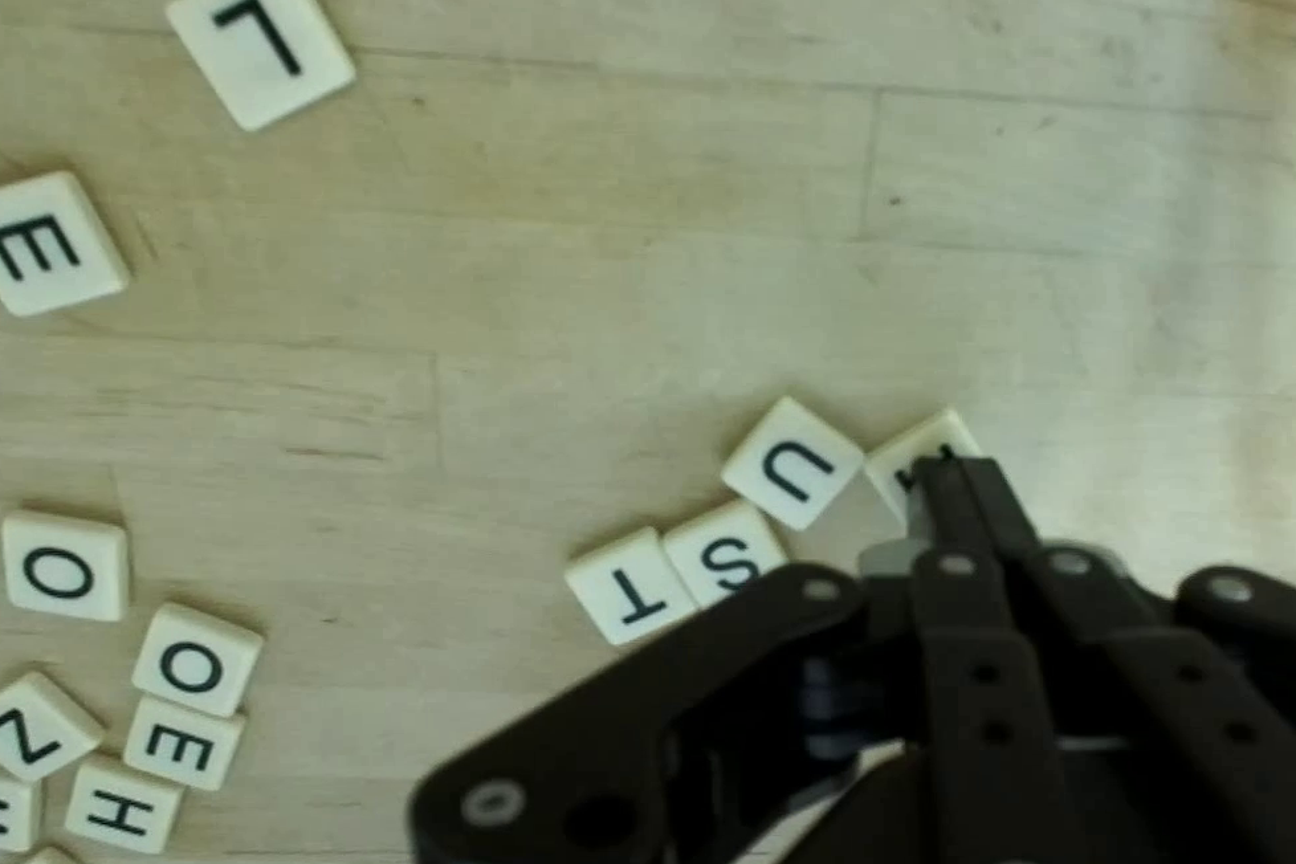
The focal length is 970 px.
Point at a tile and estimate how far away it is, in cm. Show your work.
Location: (252, 25)
Opposite edges: (206, 75), (319, 7)
Size in the image = sqrt((319 - 206)^2 + (75 - 7)^2) = 132 px
Actual size: about 2.0 cm
Depth = focal length * actual size / size in the image = 970 * 2.0 / 132 = 14.7 cm
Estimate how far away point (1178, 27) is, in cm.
14.4
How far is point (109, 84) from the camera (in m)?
0.142
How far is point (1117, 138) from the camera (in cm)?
15.0
